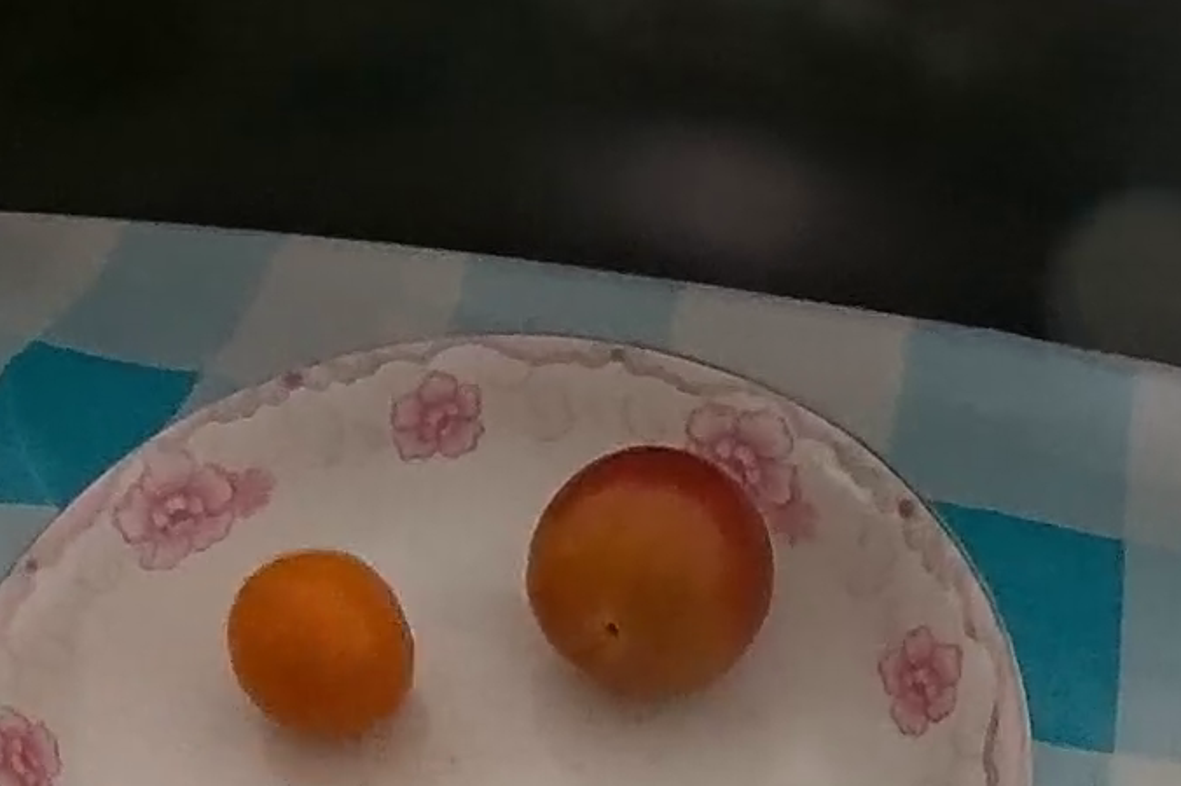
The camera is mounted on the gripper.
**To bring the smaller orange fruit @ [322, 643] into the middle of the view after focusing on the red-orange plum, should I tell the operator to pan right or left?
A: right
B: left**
B

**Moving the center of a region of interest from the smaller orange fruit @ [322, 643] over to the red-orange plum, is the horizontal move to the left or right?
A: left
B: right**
B

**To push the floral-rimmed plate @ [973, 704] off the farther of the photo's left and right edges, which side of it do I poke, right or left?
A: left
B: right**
B

